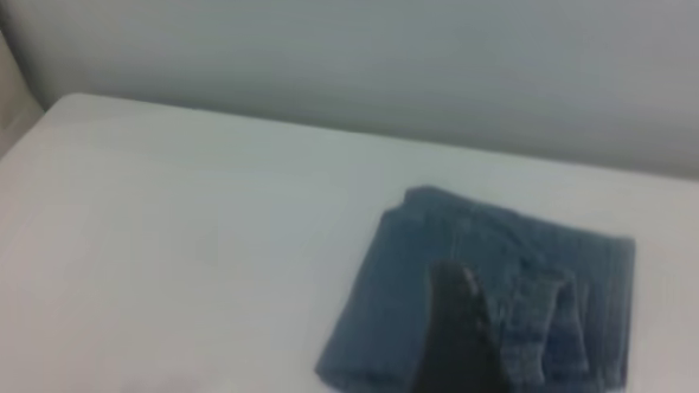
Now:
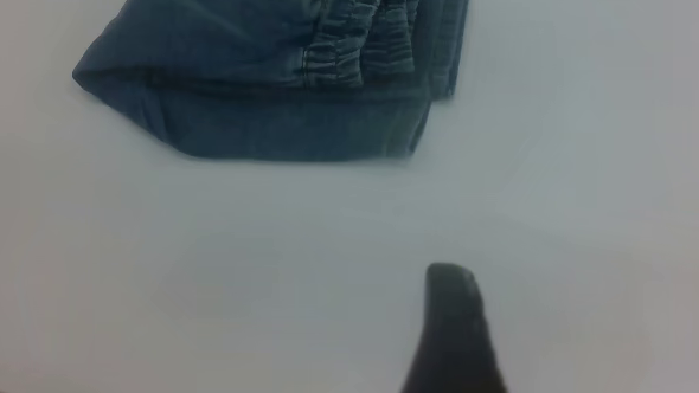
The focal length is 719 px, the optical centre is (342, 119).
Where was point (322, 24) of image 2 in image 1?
[507, 330]
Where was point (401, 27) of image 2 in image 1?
[574, 330]
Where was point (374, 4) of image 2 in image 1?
[550, 311]
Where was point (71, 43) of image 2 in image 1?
[307, 335]
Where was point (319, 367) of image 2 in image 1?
out of view
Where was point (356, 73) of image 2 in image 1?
[539, 376]
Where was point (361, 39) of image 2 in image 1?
[541, 346]
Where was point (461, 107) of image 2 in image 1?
out of view
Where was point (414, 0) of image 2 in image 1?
[583, 294]
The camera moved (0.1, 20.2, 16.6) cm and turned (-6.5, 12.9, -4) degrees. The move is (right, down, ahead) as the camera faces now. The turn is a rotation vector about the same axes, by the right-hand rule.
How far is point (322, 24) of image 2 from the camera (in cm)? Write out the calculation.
Same point in image 1: (507, 330)
Lens distortion: small
With the camera's turn undone = (507, 330) rotated by (6.5, -12.9, 4) degrees = (329, 245)
Disparity in y = 245 - 24 = 221 px
Pixels from centre = 245 - 119 = 126 px
Depth = (focal length · move down - pixels from centre · move ahead) / disparity = (719 · 20.2 - 126 · 16.6) / 221 = (14523.8 - 2091.6) / 221 = 12432.2 / 221 = 56.3 cm
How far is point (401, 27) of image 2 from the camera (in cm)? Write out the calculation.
Same point in image 1: (574, 330)
Lens distortion: small
With the camera's turn undone = (574, 330) rotated by (6.5, -12.9, 4) degrees = (390, 246)
Disparity in y = 246 - 27 = 219 px
Pixels from centre = 246 - 119 = 127 px
Depth = (focal length · move down - pixels from centre · move ahead) / disparity = (719 · 20.2 - 127 · 16.6) / 219 = (14523.8 - 2108.2) / 219 = 12415.6 / 219 = 56.7 cm
